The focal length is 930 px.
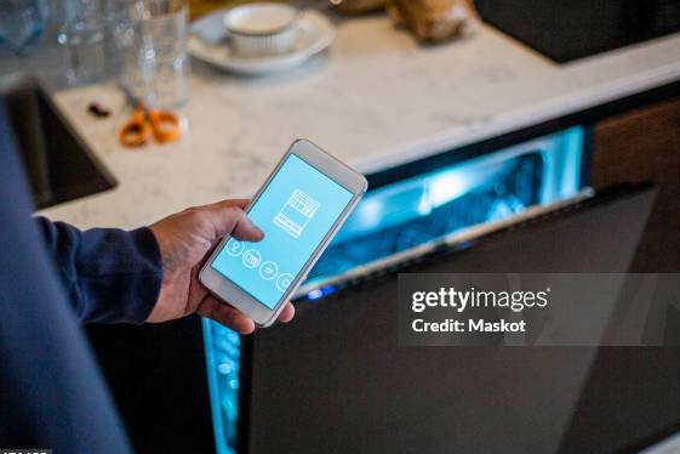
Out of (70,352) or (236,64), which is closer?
(70,352)

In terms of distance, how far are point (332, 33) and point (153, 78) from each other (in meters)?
0.28

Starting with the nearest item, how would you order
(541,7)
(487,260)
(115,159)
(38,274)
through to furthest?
(38,274) → (487,260) → (115,159) → (541,7)

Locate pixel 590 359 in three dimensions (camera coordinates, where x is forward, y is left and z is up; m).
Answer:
(1.22, -0.33, -0.17)

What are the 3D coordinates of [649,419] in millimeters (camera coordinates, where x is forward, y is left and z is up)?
(1403, -463, -288)

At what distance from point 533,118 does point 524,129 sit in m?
0.02

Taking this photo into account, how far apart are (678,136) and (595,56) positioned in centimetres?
16

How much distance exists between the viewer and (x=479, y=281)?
3.33ft

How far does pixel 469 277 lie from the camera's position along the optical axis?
1.01 m

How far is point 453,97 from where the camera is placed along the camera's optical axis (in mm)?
1283

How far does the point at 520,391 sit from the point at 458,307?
0.64 feet

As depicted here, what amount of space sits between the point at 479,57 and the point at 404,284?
1.83ft

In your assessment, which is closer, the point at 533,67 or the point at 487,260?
the point at 487,260

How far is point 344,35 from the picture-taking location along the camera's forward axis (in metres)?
1.47

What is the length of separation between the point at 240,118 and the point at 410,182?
25cm

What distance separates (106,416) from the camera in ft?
2.02

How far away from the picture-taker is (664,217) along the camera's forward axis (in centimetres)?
135

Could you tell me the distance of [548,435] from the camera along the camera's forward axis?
1.26 metres

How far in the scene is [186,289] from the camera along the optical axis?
0.97 meters

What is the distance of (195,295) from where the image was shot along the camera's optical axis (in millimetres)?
979

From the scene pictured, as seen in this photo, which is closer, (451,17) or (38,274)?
(38,274)

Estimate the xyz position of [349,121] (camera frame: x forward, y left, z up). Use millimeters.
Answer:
(1238, -13, 139)

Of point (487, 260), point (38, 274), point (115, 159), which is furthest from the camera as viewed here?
point (115, 159)
